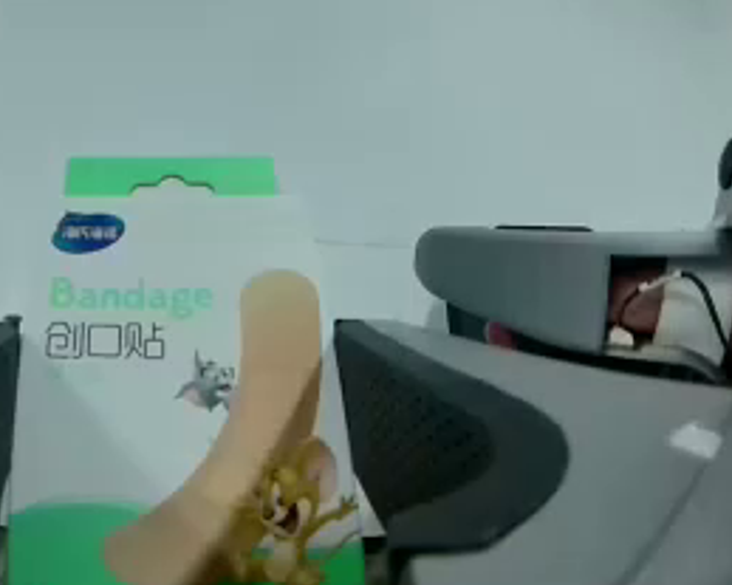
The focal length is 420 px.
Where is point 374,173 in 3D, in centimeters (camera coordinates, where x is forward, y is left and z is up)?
(136.7, -3.8, 36.4)

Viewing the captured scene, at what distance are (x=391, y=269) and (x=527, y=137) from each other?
699mm

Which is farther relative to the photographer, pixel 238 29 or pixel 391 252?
pixel 391 252

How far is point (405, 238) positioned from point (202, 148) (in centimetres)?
70.6

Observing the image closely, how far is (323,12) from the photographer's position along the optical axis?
1212mm

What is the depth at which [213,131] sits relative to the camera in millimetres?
1161

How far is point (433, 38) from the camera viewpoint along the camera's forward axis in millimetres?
1370

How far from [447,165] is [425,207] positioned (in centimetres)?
16.4

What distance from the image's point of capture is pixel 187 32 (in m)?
1.07

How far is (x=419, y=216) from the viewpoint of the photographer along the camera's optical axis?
144.8 cm

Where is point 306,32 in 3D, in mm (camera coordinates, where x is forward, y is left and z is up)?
(1204, 140, 814)

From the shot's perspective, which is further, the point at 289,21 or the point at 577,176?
the point at 577,176

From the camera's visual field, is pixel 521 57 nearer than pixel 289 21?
No

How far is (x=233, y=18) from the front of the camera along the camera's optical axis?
1.11 meters

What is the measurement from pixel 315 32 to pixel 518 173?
0.87 metres

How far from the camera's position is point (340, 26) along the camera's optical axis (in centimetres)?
124.2

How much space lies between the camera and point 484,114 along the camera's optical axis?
4.866ft

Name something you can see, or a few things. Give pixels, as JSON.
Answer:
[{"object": "bandage box", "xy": [168, 368]}]
